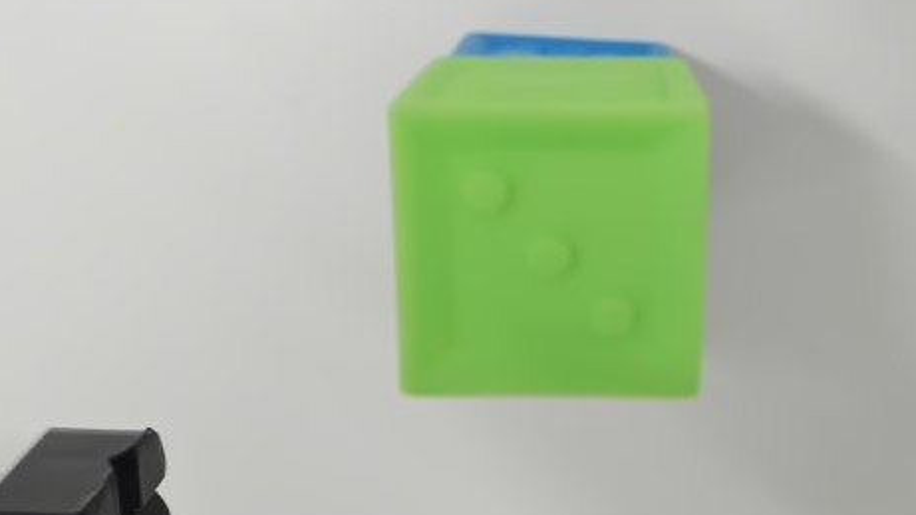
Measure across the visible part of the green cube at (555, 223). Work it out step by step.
Actual size ~ 5.3 cm
Edge pixels: (395, 222), (707, 225)
Apparent size = sqrt((707 - 395)**2 + (225 - 222)**2) = 312 px
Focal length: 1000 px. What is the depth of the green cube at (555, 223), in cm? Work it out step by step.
Distance from the camera = focal length * actual size / apparent size = 1000 * 5.3 / 312 = 17.0 cm
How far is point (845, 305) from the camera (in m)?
0.286
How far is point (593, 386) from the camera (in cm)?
17.5
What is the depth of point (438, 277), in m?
0.170
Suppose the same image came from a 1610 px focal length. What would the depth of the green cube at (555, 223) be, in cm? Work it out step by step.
Distance from the camera = focal length * actual size / apparent size = 1610 * 5.3 / 312 = 27.3 cm
